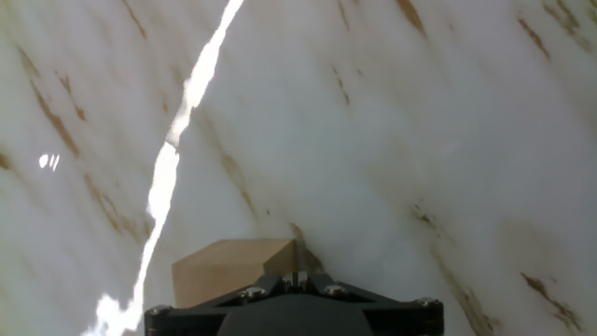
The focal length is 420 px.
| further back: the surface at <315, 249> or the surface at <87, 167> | surface at <87, 167> |
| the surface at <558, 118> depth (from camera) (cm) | 24.6 |
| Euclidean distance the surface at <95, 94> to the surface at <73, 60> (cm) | 3.4 |
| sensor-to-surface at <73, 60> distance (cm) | 33.6 |
